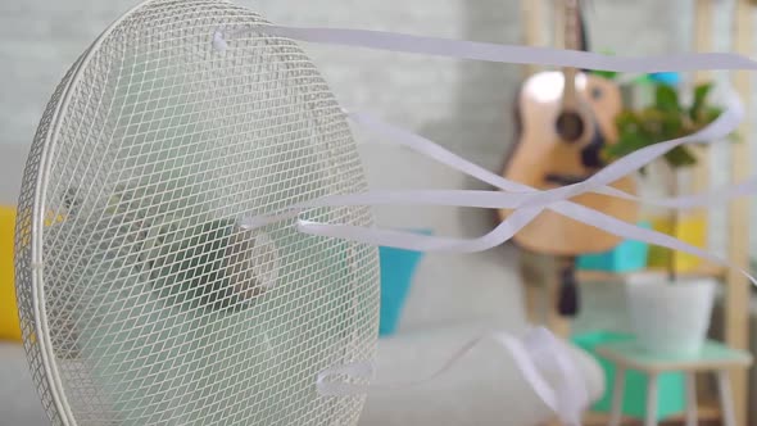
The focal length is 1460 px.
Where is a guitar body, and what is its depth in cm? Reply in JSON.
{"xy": [566, 161], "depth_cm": 392.1}
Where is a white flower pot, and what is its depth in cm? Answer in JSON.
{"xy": [670, 313], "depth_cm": 376.3}
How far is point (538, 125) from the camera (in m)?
3.923
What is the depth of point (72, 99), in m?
2.071
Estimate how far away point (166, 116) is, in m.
2.095
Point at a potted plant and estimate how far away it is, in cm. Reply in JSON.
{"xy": [670, 293], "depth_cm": 378.3}
